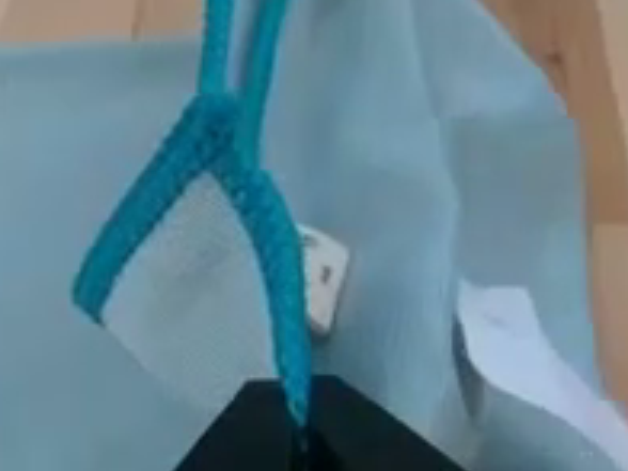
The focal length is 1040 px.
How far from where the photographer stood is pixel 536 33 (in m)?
0.296

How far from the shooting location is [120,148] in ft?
0.906

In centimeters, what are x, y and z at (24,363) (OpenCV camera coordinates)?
(-6.7, 2.9, 23.2)

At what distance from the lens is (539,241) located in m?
0.238

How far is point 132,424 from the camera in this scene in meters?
0.221

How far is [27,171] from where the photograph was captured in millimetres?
272

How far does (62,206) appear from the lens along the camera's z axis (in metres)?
0.264

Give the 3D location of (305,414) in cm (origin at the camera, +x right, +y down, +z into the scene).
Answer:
(-0.1, 1.7, 9.6)

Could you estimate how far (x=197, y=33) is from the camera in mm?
305

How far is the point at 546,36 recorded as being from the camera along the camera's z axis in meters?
0.295

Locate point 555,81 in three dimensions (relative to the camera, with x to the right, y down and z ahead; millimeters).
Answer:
(63, -41, 284)

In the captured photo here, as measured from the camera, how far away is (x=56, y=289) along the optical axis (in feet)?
0.806
